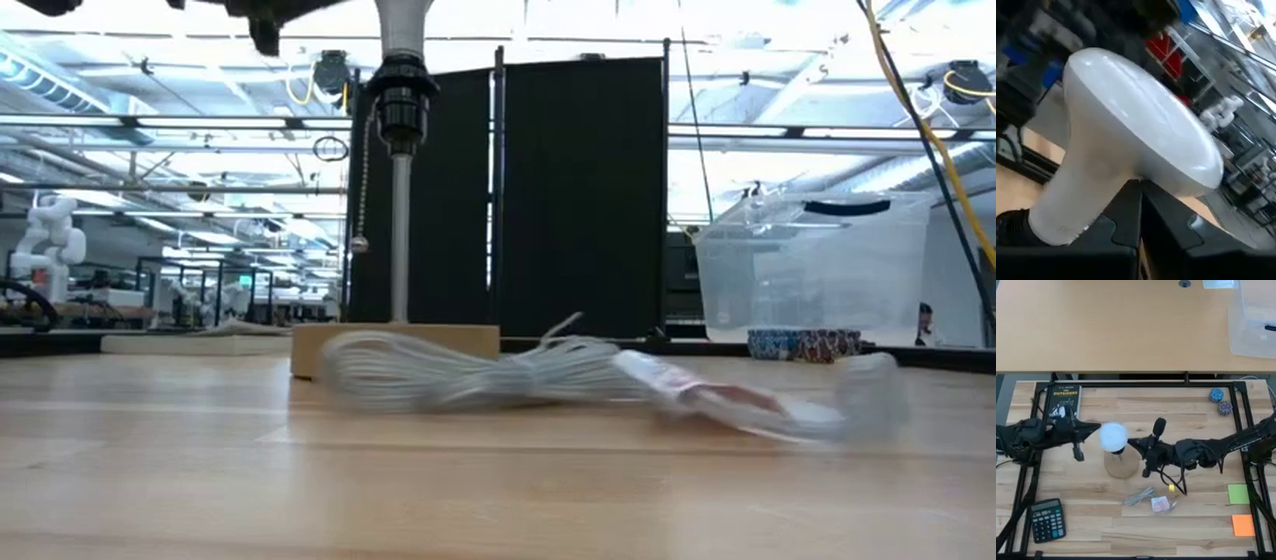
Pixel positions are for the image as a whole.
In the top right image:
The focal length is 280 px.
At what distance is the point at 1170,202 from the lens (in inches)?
3.32

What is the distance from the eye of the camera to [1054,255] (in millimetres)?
34

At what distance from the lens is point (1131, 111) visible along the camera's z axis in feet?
0.395

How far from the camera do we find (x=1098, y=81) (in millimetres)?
123

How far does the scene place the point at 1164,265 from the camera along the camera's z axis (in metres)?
0.073

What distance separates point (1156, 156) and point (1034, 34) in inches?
6.30

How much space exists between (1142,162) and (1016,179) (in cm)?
45.7

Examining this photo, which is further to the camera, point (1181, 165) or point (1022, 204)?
point (1022, 204)

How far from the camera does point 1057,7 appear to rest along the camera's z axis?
0.693 feet

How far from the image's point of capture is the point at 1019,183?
1.671 ft

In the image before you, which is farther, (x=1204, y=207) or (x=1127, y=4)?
(x=1204, y=207)

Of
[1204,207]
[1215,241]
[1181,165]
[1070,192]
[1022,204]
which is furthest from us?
[1204,207]

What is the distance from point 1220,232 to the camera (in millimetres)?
67

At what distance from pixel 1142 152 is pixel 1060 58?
0.155 metres

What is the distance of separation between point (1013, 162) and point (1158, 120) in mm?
459

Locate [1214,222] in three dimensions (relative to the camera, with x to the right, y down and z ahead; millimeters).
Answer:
(370, 396, 1357)

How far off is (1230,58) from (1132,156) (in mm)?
5329

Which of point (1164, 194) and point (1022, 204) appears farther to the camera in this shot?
point (1022, 204)

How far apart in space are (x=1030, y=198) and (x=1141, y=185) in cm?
45.8

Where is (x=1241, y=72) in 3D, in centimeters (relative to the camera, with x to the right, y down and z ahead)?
(185.2, -119.7, 510.6)

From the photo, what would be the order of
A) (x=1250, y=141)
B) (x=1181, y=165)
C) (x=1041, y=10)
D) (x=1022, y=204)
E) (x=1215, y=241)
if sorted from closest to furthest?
(x=1215, y=241)
(x=1181, y=165)
(x=1041, y=10)
(x=1022, y=204)
(x=1250, y=141)

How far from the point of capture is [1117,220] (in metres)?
0.070

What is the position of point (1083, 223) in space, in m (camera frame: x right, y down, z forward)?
(-0.029, 0.047, 0.152)
